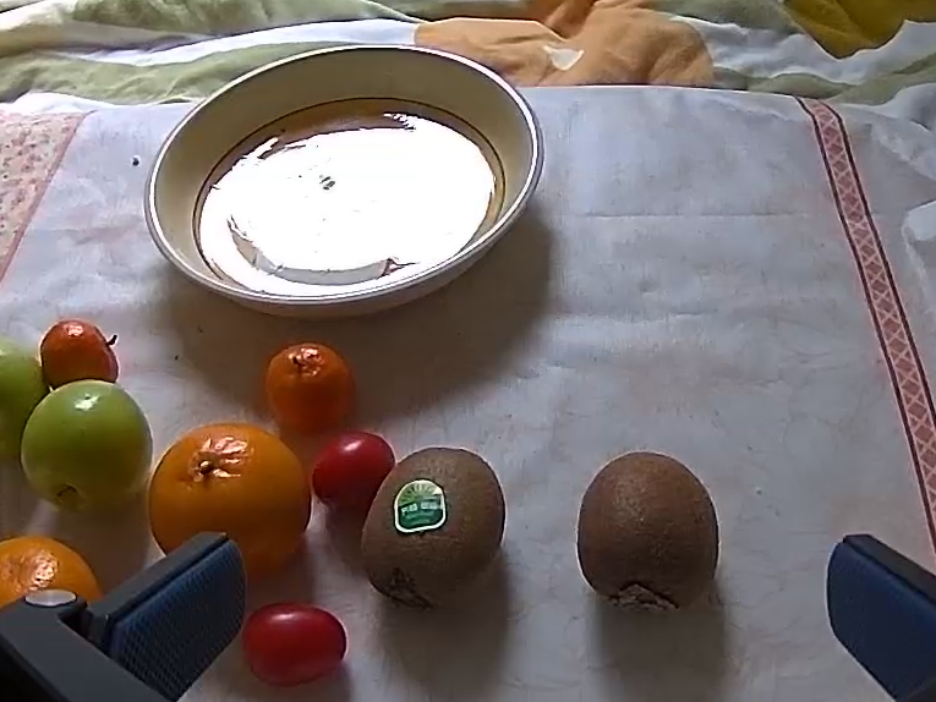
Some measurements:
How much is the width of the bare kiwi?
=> 0.050m.
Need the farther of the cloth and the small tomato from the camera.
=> The cloth.
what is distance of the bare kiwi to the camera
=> 0.304m.
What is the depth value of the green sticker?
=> 0.310m.
